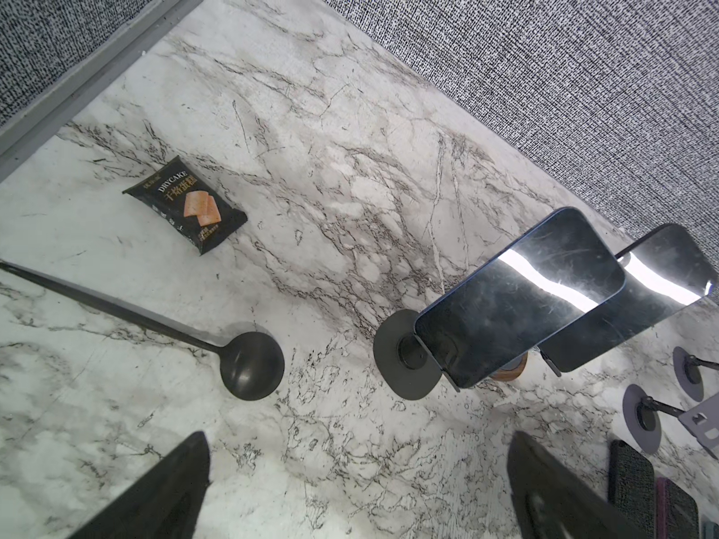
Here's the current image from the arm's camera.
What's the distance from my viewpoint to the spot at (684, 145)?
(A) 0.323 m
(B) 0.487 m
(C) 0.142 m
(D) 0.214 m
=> B
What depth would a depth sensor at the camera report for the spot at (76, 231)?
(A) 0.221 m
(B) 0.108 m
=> A
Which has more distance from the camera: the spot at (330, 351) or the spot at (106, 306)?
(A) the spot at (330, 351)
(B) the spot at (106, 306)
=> A
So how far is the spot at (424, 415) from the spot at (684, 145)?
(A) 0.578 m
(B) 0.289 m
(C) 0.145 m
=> A
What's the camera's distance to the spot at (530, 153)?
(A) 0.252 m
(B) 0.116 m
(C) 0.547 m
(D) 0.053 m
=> C
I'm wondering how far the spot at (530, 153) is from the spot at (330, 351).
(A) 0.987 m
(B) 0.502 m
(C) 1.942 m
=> B
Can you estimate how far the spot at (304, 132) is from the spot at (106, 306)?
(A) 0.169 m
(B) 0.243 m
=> B
